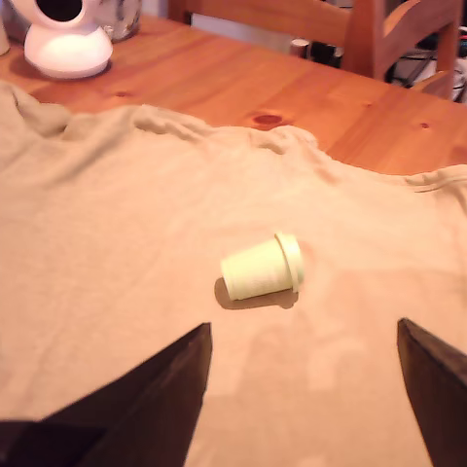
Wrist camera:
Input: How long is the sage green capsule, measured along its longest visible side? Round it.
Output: 5 cm
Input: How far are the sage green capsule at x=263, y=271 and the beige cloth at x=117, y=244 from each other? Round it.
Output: 10 cm
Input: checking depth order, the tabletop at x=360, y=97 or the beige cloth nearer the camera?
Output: the beige cloth
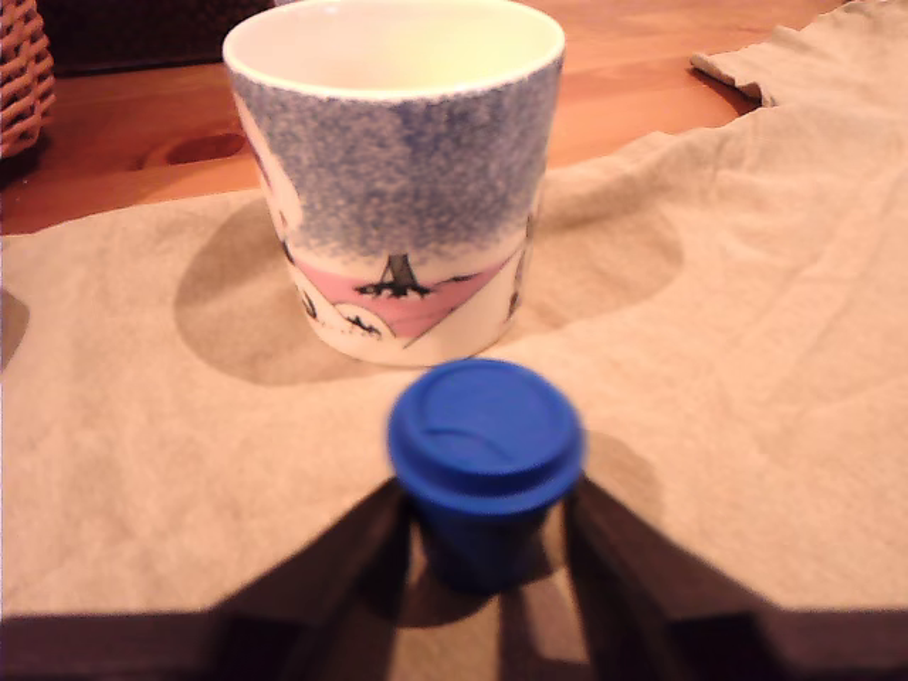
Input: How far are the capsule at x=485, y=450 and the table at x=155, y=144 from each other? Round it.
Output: 27 cm
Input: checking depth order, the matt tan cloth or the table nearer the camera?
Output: the matt tan cloth
